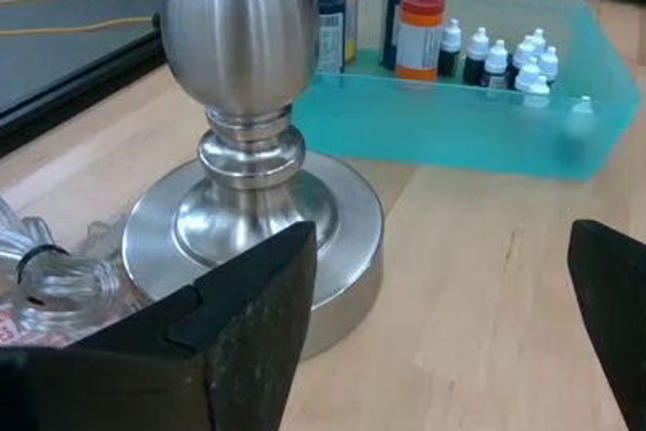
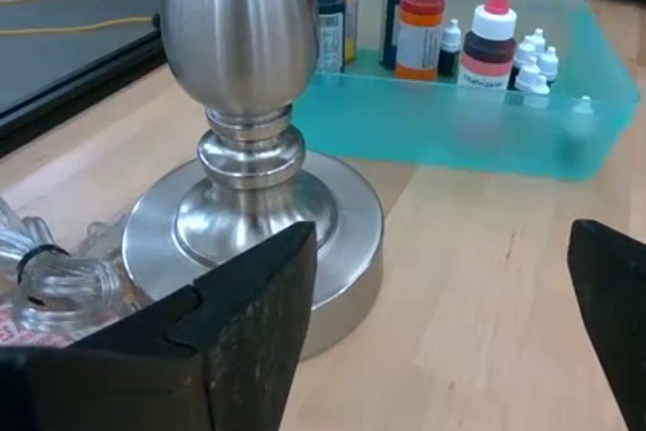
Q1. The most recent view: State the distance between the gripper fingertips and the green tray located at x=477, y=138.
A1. 23.9cm.

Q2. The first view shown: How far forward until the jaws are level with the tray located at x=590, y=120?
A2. Something like 21.7cm.

